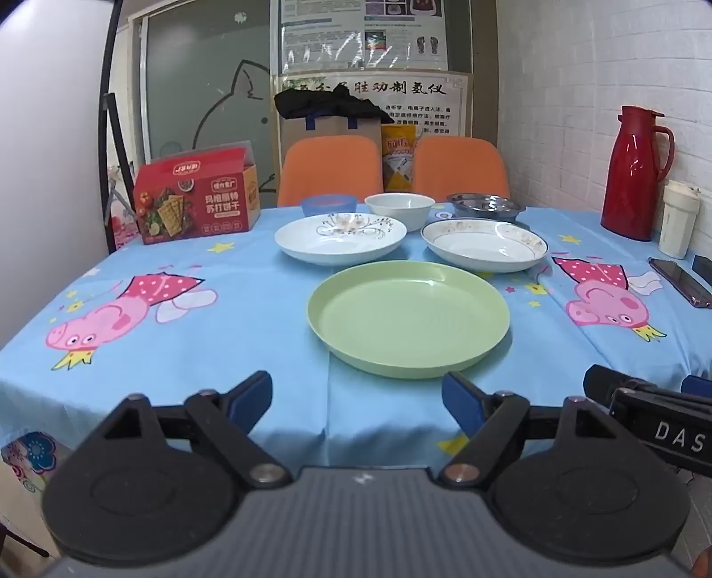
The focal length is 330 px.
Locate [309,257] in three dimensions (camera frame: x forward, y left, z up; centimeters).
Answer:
(37.1, 6.6, 4.4)

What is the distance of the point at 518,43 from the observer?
3.199 feet

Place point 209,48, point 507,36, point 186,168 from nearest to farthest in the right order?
point 186,168, point 507,36, point 209,48

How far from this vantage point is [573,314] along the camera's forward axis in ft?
0.944

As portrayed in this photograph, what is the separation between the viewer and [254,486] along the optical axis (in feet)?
0.177

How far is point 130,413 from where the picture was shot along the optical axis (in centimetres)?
7.1

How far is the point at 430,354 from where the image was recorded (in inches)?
9.86

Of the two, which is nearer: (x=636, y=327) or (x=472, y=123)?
(x=636, y=327)

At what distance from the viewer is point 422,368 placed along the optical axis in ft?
0.705

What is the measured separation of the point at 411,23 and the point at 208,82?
3.357ft

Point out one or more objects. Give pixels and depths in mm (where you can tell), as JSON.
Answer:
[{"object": "red thermos", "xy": [637, 171], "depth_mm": 478}, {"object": "green plate", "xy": [408, 318], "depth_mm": 296}, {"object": "white bowl", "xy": [399, 209]}, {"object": "red biscuit box", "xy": [196, 198], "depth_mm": 505}, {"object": "blue bowl", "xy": [328, 206]}, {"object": "steel bowl", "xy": [486, 207]}]

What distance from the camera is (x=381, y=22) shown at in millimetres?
1140

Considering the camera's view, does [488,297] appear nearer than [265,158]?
Yes

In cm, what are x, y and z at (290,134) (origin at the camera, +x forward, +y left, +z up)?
(124.2, 32.2, 67.5)

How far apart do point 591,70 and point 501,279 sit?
84.4 cm

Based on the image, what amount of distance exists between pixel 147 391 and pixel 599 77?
1141 mm

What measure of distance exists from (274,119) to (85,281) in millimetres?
1256

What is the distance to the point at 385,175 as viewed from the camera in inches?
54.42
